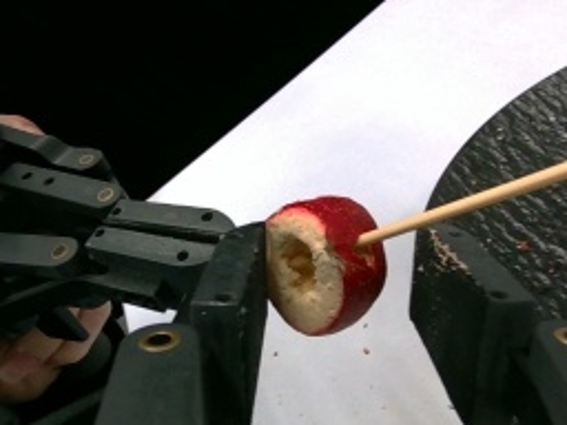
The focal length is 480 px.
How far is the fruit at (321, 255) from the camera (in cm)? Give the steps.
Physical span ≈ 2.7 cm
Opposite edges: (310, 201), (338, 330)
Apparent span = √((338 - 310)² + (330 - 201)²) = 132 px
Depth = focal length × physical span / apparent span = 480 × 2.7 / 132 = 9.8 cm
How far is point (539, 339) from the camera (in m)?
0.068
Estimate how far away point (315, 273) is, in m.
0.095
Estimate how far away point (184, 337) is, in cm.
6.7
